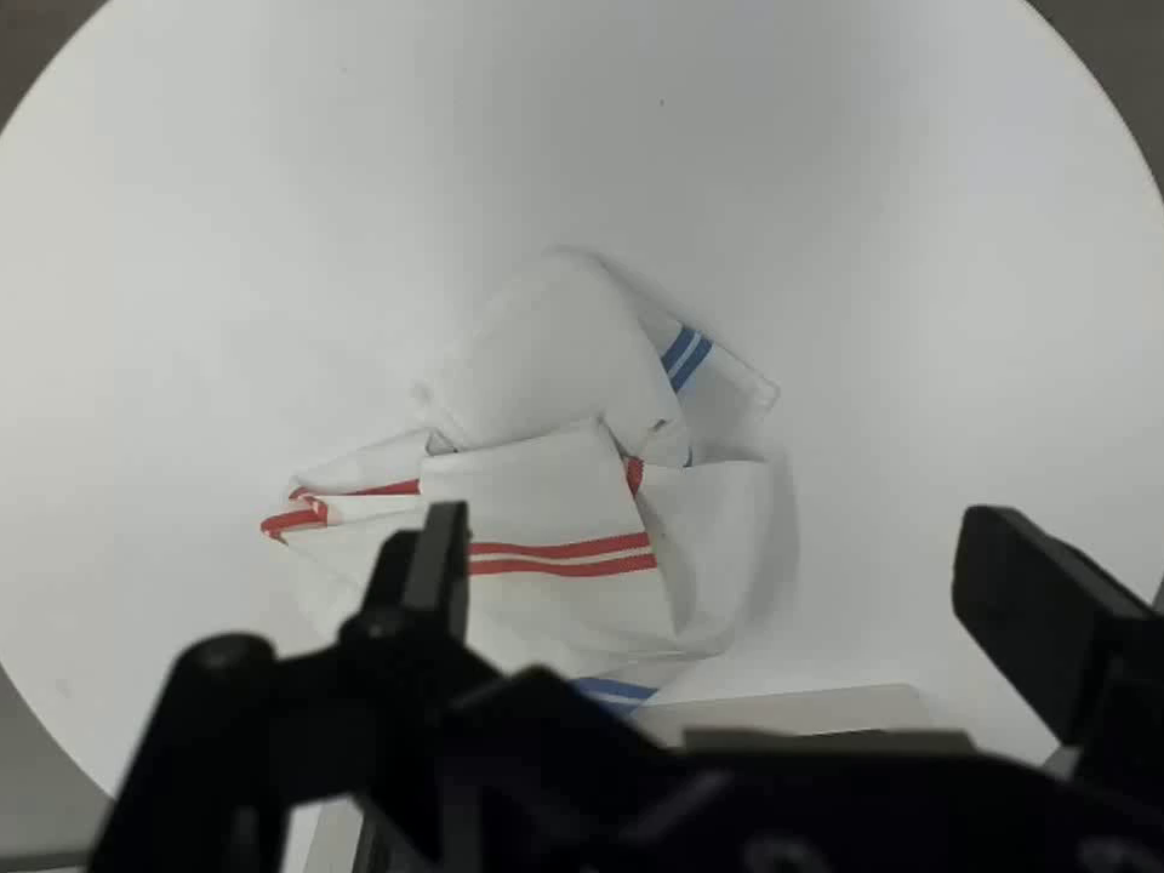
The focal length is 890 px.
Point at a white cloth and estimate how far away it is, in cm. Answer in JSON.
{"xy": [554, 365], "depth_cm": 55.8}
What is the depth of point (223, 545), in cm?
66.6
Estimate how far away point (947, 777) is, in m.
0.093
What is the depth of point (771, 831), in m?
0.075
